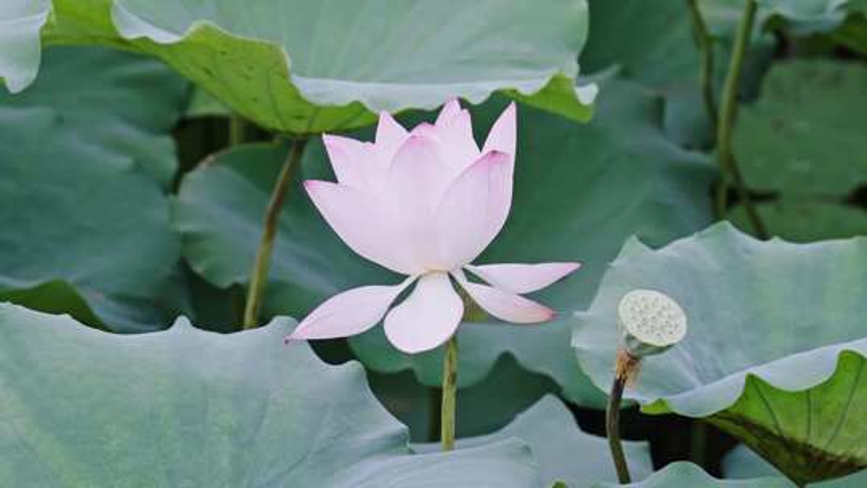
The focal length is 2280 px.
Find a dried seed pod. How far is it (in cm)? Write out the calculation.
Location: (651, 321)
Endpoints: (618, 305), (683, 337)
Size in pixels = √((683 − 618)² + (337 − 305)²) = 72 px
Actual size ≈ 5.0 cm
Distance from the camera = focal length × actual size / size in pixels = 2280 × 5.0 / 72 = 158.3 cm
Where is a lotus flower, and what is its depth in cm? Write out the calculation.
Location: (426, 228)
Endpoints: (413, 350), (448, 103)
Size in pixels = √((448 − 413)² + (350 − 103)²) = 249 px
Actual size ≈ 17.7 cm
Distance from the camera = focal length × actual size / size in pixels = 2280 × 17.7 / 249 = 162.1 cm
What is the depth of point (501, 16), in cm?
230.8
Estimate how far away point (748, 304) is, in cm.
193.6
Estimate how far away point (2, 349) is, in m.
1.700
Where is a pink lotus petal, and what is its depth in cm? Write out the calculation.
Location: (418, 196)
Endpoints: (415, 134), (424, 267)
Size in pixels = √((424 − 415)² + (267 − 134)²) = 133 px
Actual size ≈ 9.4 cm
Distance from the camera = focal length × actual size / size in pixels = 2280 × 9.4 / 133 = 161.1 cm
